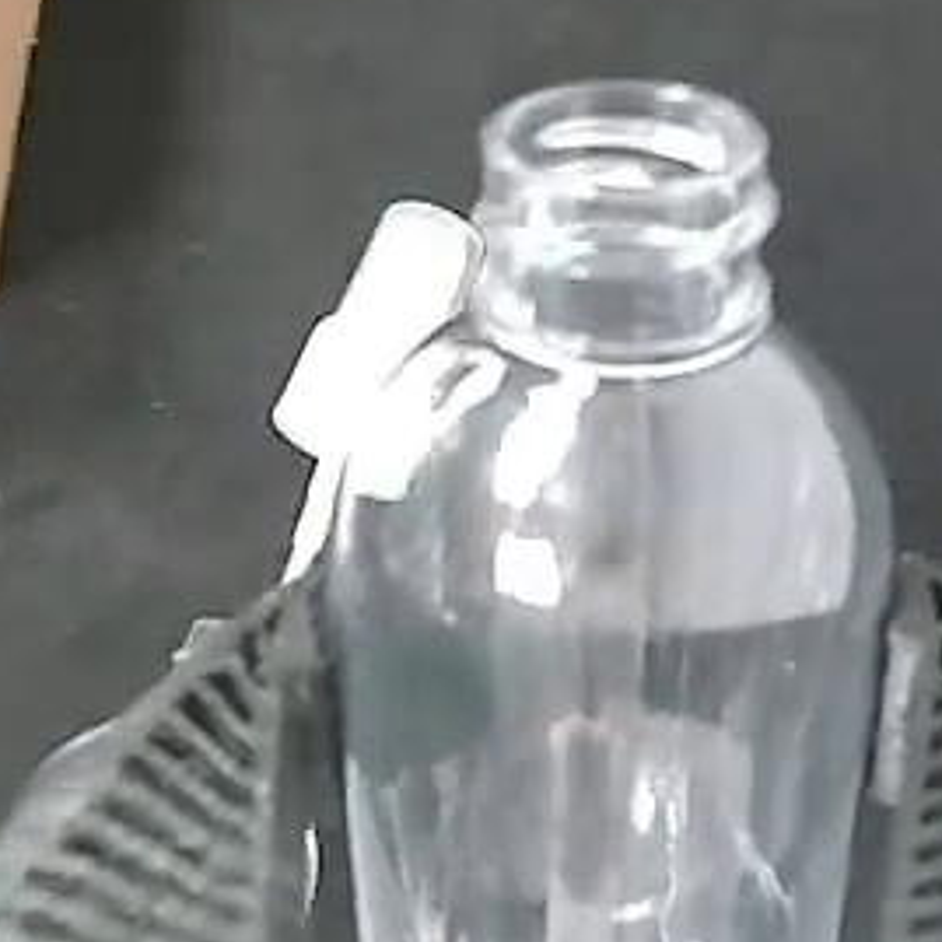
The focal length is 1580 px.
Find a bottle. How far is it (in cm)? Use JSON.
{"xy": [604, 597], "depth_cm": 10.2}
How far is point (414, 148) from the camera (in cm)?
26.9
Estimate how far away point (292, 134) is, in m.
0.270
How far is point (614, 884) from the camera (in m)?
0.110
